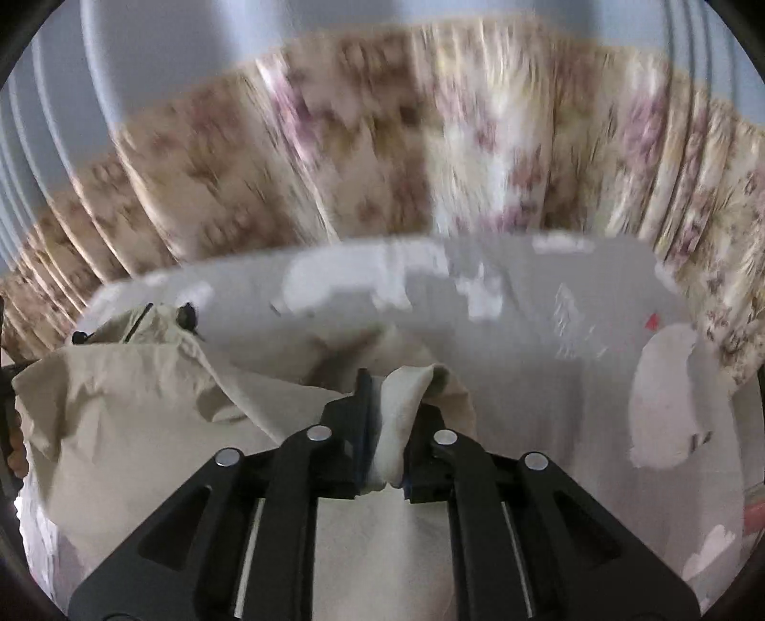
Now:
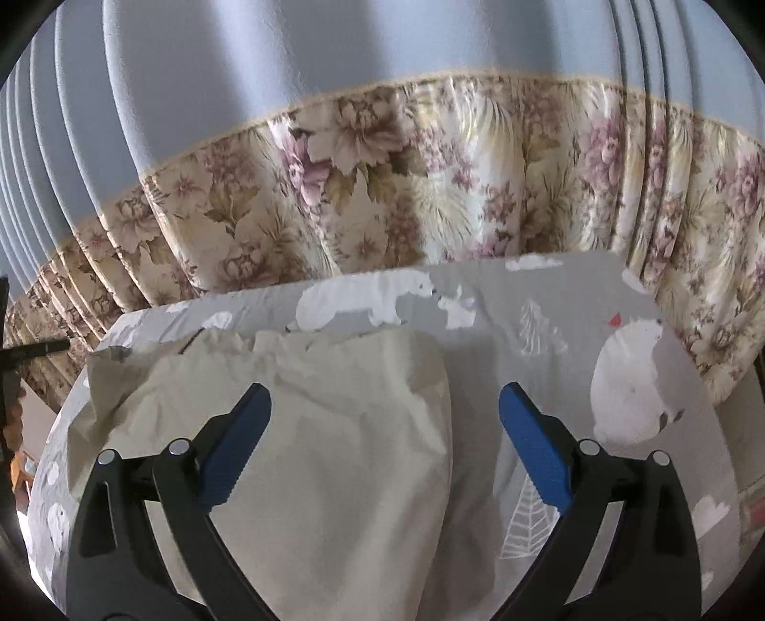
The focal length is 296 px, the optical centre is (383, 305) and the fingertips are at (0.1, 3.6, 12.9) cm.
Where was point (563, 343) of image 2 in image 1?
[601, 346]
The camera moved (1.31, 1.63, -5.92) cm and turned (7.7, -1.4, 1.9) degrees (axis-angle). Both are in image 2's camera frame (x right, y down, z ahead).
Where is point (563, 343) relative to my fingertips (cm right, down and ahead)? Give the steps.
In image 1: (601, 346)
Lens distortion: too large to triangulate
Depth ≈ 24.0 cm
Right of the camera ≈ 17.1 cm
Down from the camera ≈ 3.6 cm
Offset = (right, down, depth) - fingertips = (17.1, 3.6, 24.0) - (0.1, 3.6, 12.9) = (17.0, 0.0, 11.1) cm
Between the fingers? no
